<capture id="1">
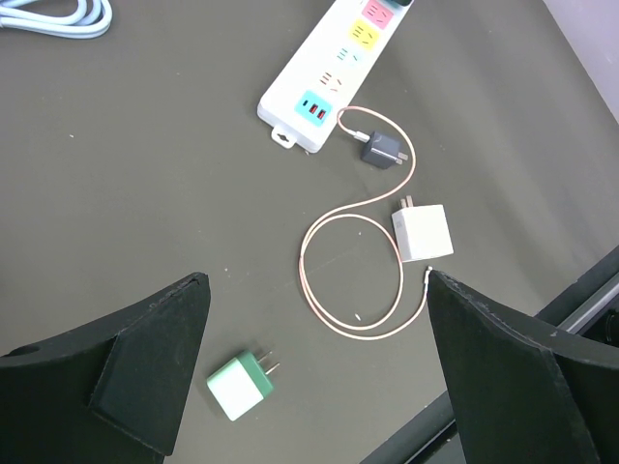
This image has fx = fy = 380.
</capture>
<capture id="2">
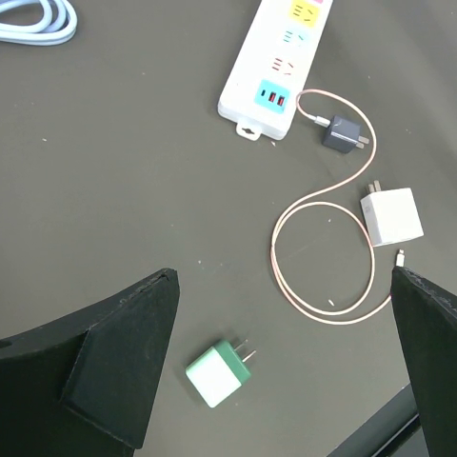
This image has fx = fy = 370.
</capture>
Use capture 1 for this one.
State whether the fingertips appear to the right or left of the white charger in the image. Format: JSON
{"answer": "left"}
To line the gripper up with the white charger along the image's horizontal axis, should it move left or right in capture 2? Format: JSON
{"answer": "right"}
